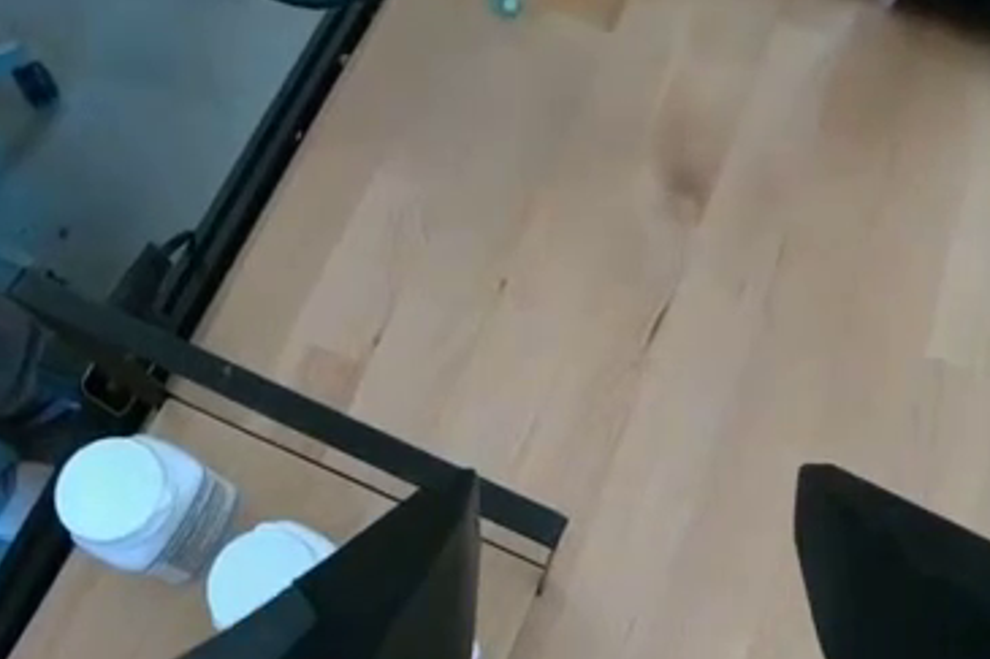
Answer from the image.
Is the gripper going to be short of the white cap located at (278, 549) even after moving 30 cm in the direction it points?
No.

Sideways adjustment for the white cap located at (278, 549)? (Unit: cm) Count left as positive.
11.2

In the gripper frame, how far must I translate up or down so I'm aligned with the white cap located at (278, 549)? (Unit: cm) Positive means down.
11.8

